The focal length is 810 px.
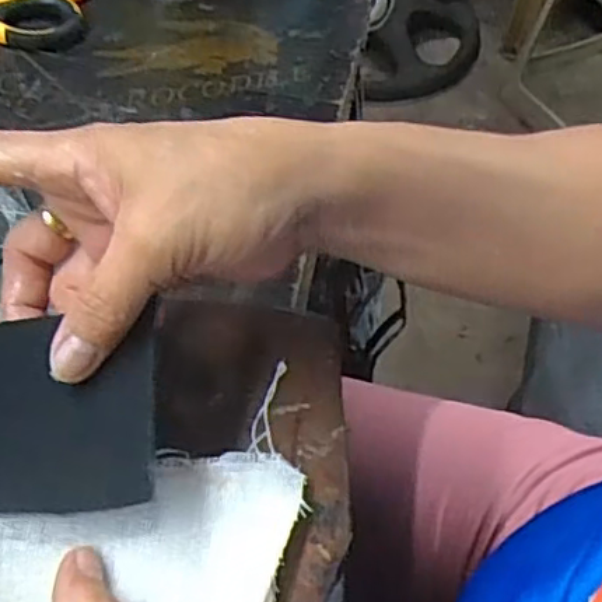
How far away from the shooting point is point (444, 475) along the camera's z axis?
0.452 m

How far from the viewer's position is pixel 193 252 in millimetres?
264

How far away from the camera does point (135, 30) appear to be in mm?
499

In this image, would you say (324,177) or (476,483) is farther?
(476,483)

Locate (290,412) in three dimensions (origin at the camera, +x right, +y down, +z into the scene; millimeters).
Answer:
(-4, 43, 319)

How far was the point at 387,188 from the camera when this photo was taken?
0.936ft

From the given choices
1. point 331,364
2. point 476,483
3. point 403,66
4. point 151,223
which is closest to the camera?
point 151,223

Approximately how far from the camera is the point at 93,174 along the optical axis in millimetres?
273

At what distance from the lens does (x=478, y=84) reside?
5.152 feet

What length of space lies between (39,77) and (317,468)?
11.61 inches

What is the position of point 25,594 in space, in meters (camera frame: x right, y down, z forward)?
(-0.090, 0.096, 0.265)

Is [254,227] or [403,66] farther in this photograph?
[403,66]

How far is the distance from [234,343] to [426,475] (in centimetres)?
17.1

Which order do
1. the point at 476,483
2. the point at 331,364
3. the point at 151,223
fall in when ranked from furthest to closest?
1. the point at 476,483
2. the point at 331,364
3. the point at 151,223

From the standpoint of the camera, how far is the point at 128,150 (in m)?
0.270

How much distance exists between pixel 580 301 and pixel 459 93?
1307 mm

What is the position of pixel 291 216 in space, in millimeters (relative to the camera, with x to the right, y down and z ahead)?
(-3, -29, 273)

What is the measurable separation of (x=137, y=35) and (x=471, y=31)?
1.390 meters

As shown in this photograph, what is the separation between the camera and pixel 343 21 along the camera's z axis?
513 millimetres

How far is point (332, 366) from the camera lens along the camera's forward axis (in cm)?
33.5

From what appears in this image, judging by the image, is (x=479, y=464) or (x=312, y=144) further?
(x=479, y=464)

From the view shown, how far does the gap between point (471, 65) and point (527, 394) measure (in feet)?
4.042

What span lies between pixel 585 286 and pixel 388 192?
0.091 m
